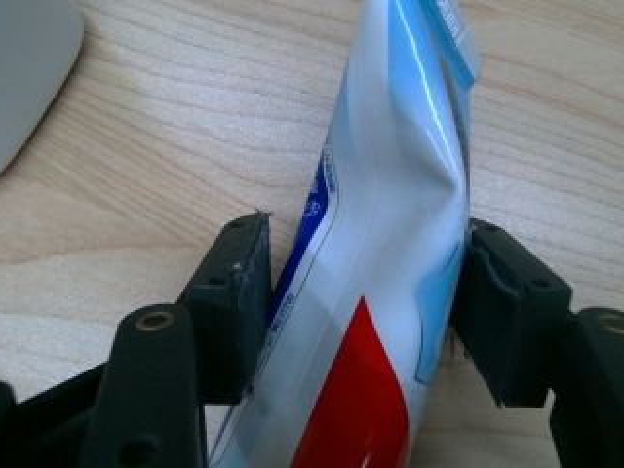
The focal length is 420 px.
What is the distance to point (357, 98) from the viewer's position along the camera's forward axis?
78 mm

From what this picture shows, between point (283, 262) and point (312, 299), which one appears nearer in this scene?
point (312, 299)

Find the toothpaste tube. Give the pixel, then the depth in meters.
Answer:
[390, 244], 0.074 meters

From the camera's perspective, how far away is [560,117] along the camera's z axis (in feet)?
0.382

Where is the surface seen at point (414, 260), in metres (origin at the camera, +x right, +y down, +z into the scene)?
(0.016, 0.004, 0.067)

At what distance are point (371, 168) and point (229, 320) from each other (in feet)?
0.122

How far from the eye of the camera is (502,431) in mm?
102

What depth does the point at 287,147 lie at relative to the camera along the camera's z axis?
0.380 feet

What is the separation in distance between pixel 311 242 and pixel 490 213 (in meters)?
0.055

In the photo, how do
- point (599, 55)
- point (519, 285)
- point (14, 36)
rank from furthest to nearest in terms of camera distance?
point (599, 55) → point (14, 36) → point (519, 285)

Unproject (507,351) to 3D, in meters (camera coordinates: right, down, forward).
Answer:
(0.033, 0.020, 0.071)

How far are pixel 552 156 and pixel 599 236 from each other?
0.025m

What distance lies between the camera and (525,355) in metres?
0.070

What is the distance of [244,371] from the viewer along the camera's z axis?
0.241 ft

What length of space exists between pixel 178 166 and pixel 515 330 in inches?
3.56

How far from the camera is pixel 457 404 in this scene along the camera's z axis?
10.4 cm

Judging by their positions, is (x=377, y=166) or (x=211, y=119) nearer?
(x=377, y=166)

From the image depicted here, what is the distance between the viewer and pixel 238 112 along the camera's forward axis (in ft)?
0.386
